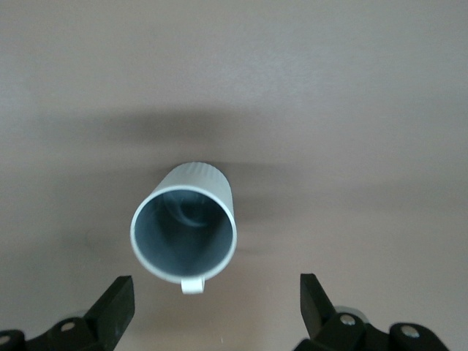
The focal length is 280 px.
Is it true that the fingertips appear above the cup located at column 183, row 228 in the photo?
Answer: no
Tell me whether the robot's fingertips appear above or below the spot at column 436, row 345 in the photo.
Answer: above
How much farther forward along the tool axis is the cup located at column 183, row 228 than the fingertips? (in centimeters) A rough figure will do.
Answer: 15 cm
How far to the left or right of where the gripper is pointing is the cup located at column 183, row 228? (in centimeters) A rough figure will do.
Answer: left by 5 cm
